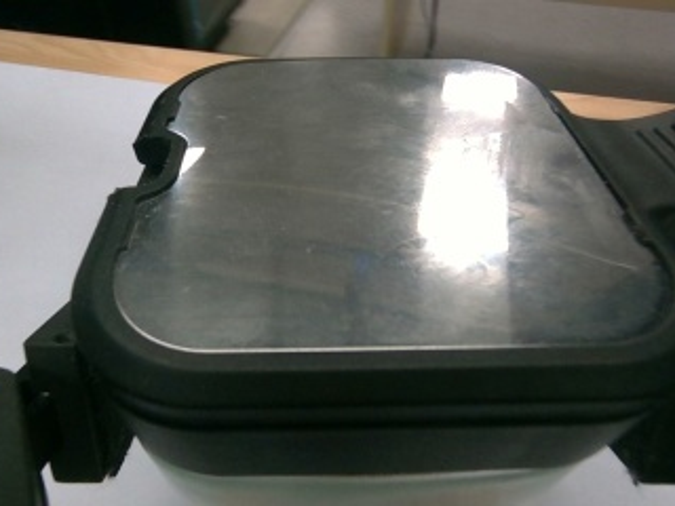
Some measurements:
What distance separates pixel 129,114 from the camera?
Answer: ~27.9 centimetres
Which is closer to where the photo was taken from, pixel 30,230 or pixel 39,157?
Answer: pixel 30,230
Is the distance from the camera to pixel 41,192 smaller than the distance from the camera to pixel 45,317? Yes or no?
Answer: no
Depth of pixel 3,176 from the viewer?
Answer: ~24.0 centimetres
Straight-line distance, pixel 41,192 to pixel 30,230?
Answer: ~2.8 centimetres
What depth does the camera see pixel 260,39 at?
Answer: ~172.5 centimetres
